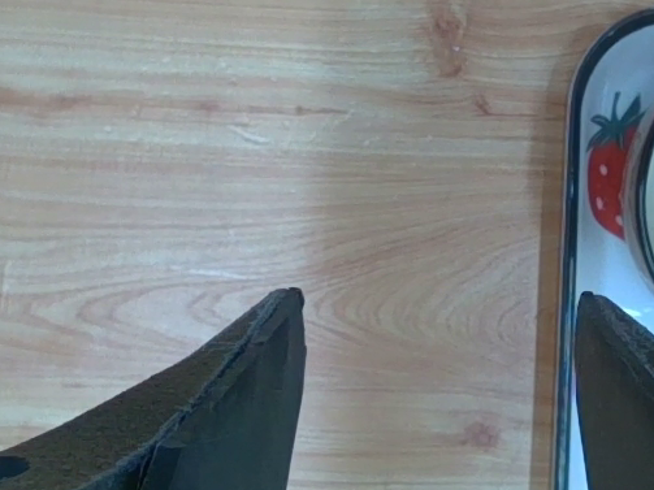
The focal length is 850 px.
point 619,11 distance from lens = 349 mm.
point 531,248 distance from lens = 357 mm.
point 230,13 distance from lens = 348 mm.
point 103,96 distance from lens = 351 mm.
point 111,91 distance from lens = 351 mm.
